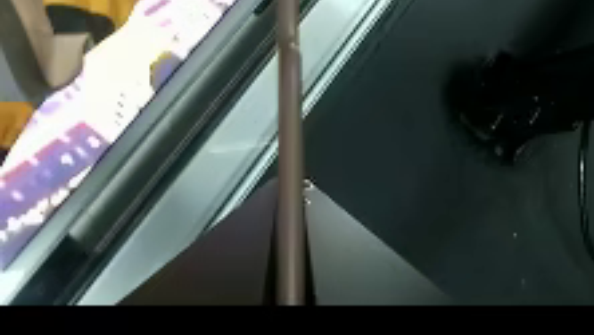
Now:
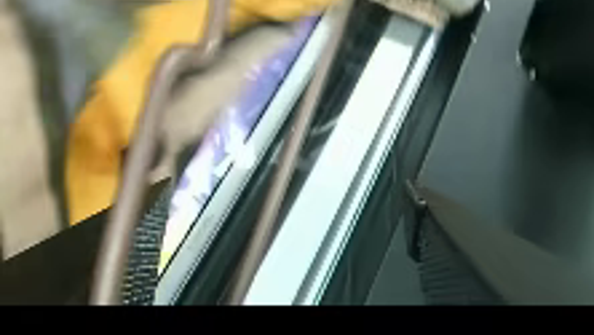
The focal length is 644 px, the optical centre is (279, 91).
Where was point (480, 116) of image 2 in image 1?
out of view
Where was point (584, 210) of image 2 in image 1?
out of view
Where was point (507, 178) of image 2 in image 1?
out of view
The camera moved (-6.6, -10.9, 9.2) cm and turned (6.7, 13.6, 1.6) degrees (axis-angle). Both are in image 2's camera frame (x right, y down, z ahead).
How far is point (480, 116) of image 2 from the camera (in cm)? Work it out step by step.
In image 1: out of view, so can't triangulate
Depth by eye ≈ 38.4 cm
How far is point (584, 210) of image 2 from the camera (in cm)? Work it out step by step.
In image 1: out of view, so can't triangulate
Depth by eye ≈ 42.1 cm
